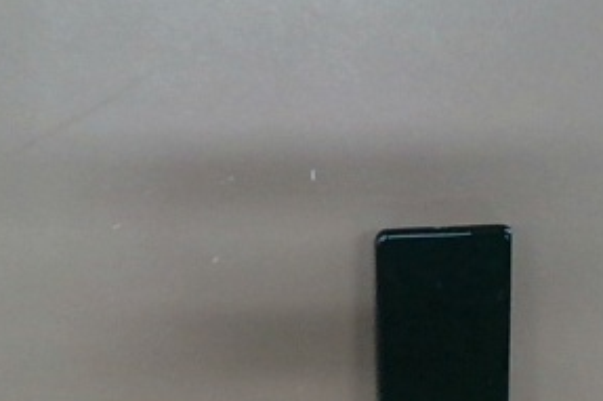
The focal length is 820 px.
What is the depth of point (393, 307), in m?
0.44
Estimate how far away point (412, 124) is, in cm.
42.4
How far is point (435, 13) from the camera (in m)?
0.41
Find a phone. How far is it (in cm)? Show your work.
Position in the image: (444, 362)
Edge pixels: (375, 364), (511, 364)
Apparent size = 511 - 375 = 136 px
Actual size ~ 7.5 cm
Depth = focal length * actual size / apparent size = 820 * 7.5 / 136 = 45.2 cm
